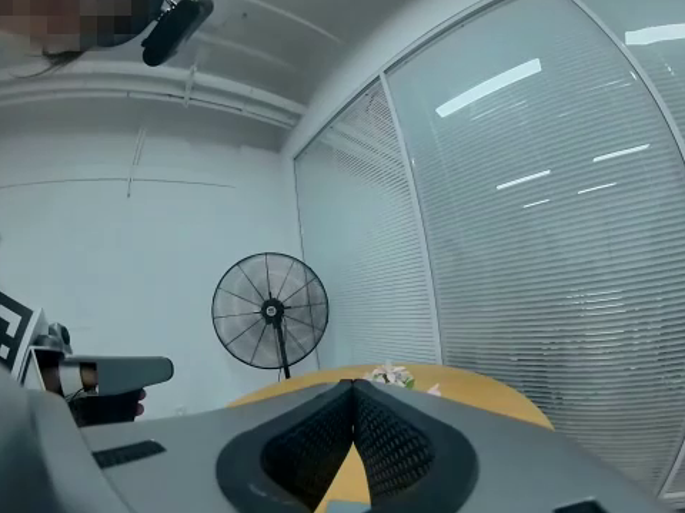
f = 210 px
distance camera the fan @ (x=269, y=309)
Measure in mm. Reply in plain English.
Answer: The fan @ (x=269, y=309) has a depth from the camera of 1395 millimetres.
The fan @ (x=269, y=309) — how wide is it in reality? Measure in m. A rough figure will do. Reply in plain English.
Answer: Edge to edge, the fan @ (x=269, y=309) spans 0.77 metres.
